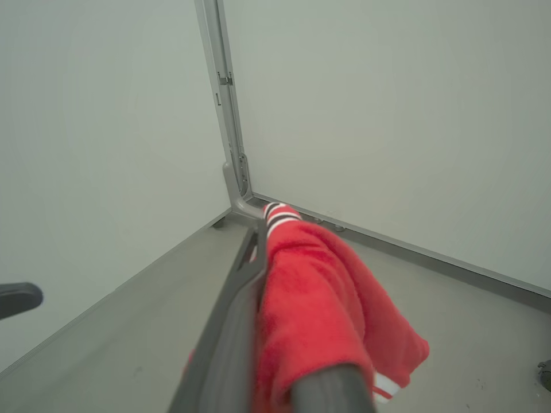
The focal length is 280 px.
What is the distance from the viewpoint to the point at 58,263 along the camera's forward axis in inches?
23.42

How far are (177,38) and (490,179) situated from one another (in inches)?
31.34

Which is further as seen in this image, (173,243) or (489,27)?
(173,243)

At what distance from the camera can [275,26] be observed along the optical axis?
742mm

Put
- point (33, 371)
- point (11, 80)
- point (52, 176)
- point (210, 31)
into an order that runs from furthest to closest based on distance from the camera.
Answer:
point (210, 31) → point (33, 371) → point (52, 176) → point (11, 80)

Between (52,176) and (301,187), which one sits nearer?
(52,176)

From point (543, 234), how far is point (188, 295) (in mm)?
858

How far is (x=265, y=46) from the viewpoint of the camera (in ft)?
2.58

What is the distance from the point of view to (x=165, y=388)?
23.21 inches

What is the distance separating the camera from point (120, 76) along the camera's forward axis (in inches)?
23.87

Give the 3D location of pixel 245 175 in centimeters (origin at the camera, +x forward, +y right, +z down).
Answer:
(108.1, -11.4, -11.8)

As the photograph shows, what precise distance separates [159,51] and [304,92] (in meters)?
0.39

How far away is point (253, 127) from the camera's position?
95.9cm

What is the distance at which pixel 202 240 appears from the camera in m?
1.02

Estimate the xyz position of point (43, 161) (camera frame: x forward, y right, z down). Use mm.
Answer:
(525, -457, -89)

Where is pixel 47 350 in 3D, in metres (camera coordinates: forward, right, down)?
(0.686, -0.593, 0.375)

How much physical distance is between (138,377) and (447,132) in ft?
2.85

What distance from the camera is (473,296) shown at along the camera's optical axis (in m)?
0.72

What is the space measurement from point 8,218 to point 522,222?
1031mm

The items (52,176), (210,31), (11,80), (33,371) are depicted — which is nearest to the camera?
(11,80)

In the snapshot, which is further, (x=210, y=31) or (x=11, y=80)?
(x=210, y=31)

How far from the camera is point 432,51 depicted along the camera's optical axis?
0.56m

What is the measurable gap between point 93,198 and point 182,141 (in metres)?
0.28
